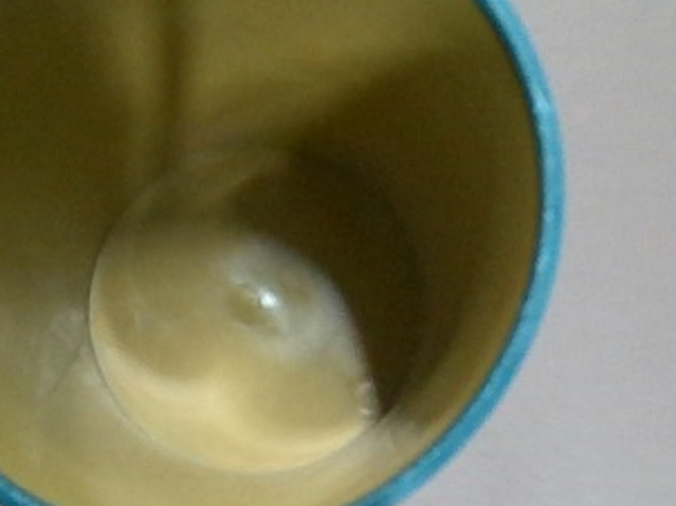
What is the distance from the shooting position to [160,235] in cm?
19.2

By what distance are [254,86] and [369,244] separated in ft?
0.160

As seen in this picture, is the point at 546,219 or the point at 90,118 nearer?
the point at 546,219

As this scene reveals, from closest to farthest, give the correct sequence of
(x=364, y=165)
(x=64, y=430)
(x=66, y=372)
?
(x=64, y=430) → (x=66, y=372) → (x=364, y=165)

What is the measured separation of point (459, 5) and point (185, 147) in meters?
0.088

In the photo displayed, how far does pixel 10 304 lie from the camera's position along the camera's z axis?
137 millimetres

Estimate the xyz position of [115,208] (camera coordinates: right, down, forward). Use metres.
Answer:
(-0.048, -0.009, 0.186)

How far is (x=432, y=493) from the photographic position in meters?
0.303

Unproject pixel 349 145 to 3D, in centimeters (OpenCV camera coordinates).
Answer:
(0.2, -2.2, 18.0)

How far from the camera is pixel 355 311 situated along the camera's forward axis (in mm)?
193

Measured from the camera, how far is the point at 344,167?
19.4cm

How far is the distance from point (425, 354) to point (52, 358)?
0.072m

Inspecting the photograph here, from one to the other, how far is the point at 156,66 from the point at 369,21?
39 mm

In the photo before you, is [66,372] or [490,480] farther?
[490,480]

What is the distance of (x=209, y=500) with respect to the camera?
0.425 feet

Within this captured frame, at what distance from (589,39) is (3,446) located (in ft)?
0.858

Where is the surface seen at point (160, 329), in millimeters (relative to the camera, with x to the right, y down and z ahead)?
(-39, 17, 188)

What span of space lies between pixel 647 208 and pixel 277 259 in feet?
0.554

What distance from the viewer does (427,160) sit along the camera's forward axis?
152 millimetres

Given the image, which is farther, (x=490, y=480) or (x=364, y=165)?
(x=490, y=480)

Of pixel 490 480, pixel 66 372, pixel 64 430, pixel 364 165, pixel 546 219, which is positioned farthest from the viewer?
pixel 490 480

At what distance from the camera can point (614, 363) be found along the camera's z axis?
0.308 meters

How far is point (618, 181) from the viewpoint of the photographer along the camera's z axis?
309 mm
